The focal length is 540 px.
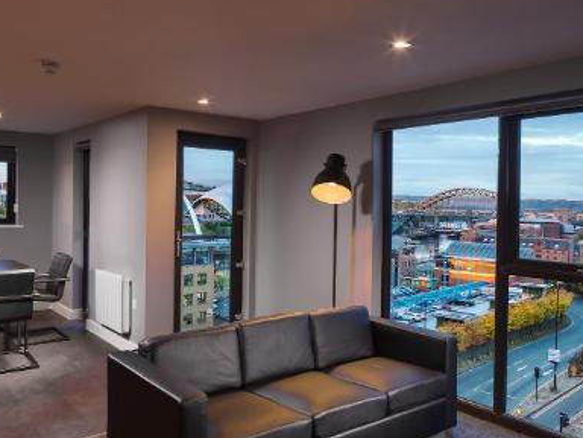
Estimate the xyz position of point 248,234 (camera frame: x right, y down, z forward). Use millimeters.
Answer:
(-483, 167, 5813)

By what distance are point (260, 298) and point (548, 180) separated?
316cm

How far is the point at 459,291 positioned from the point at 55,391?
3198mm

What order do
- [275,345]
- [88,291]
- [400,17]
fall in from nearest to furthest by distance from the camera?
[400,17] < [275,345] < [88,291]

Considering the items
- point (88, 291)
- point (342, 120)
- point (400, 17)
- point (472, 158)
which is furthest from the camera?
point (88, 291)

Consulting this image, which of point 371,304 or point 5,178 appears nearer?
point 371,304

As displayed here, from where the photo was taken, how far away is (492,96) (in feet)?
12.3

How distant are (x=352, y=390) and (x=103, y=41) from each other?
7.90 ft

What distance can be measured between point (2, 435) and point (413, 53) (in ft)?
11.3

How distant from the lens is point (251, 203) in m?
5.80

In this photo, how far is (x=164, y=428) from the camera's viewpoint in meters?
2.39

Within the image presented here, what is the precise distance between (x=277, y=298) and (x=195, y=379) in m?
2.64

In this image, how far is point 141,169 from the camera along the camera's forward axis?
5035 millimetres

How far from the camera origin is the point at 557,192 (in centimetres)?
357

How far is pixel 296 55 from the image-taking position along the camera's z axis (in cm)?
328

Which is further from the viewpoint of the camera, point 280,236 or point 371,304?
point 280,236

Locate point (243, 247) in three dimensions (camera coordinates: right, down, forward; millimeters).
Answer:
(-532, 297, 5817)

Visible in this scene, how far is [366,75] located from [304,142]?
154 cm

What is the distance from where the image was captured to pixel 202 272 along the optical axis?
555cm

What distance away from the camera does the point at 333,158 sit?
4130 mm

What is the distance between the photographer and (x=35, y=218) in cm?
717

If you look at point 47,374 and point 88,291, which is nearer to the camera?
point 47,374

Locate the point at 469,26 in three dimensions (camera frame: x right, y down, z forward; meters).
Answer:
(0.88, -0.96, 2.75)
